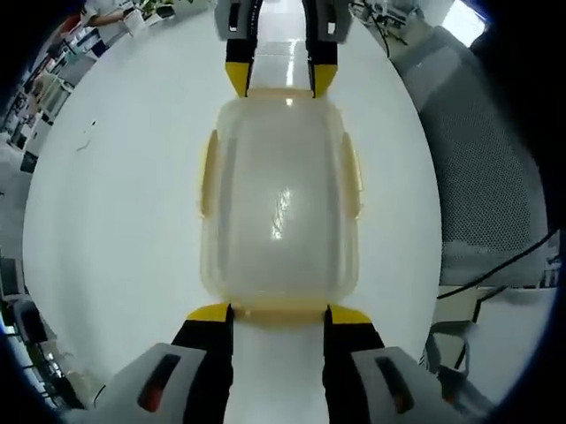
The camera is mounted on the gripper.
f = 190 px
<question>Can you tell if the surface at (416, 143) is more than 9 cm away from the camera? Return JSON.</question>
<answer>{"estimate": true}</answer>
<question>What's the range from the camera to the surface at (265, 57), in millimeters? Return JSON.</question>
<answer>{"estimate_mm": 212}</answer>
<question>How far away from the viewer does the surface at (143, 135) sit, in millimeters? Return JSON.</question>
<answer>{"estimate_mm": 186}</answer>
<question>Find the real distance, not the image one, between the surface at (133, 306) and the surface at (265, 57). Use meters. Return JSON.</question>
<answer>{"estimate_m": 0.390}</answer>
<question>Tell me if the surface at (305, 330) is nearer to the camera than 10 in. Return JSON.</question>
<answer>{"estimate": true}</answer>
